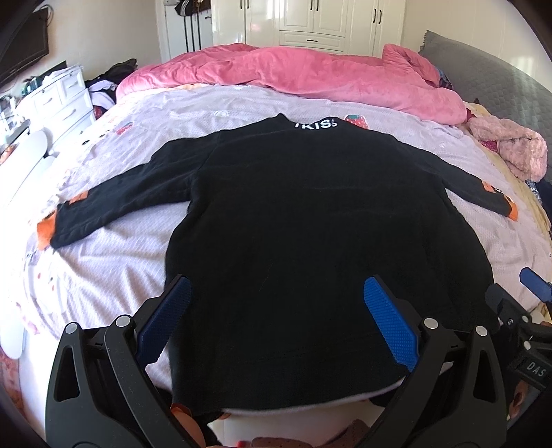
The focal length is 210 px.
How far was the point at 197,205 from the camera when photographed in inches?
9.15

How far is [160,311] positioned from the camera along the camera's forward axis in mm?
75

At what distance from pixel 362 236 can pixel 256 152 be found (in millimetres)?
201

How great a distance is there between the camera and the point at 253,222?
23.4 cm

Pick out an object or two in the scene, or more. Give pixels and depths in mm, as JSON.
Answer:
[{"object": "pink duvet", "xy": [293, 76], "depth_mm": 522}]

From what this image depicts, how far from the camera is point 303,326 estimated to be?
16.8 cm

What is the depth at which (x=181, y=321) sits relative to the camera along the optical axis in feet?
0.52

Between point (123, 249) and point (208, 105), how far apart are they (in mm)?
414

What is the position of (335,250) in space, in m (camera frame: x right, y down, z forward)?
(0.063, 0.033, 0.215)

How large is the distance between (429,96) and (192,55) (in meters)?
1.35

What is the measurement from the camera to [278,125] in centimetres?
38.3

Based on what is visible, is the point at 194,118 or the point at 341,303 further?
the point at 194,118

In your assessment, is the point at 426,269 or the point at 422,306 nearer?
the point at 422,306

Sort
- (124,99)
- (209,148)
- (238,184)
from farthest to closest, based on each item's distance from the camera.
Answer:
1. (124,99)
2. (209,148)
3. (238,184)

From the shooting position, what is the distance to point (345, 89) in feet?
1.57

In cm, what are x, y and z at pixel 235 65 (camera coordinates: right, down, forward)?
(-14.1, -54.0, 59.0)

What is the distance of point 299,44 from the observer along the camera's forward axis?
1920mm

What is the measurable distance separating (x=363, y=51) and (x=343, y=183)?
2831 millimetres
